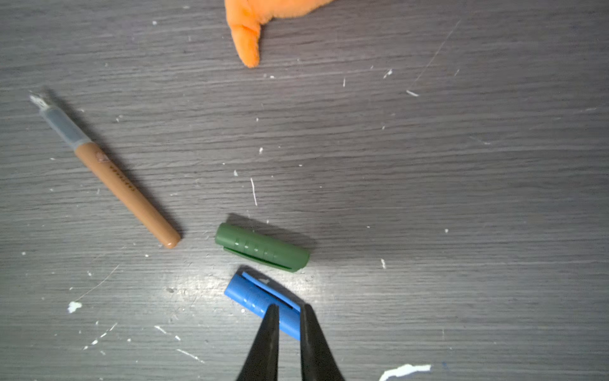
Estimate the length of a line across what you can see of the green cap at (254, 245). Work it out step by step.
Real size ~ 5.8 cm
Edge pixels: (216, 233), (306, 263)
Size in pixels = sqrt((306 - 216)**2 + (263 - 233)**2) = 95 px
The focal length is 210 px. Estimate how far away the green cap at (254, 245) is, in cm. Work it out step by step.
Distance = focal length * real size / size in pixels = 210 * 5.8 / 95 = 12.8 cm
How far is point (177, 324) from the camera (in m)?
0.150
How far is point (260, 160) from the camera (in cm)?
13.5
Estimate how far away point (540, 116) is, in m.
0.122
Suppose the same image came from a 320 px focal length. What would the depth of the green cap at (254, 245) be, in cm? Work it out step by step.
Distance = focal length * real size / size in pixels = 320 * 5.8 / 95 = 19.5 cm
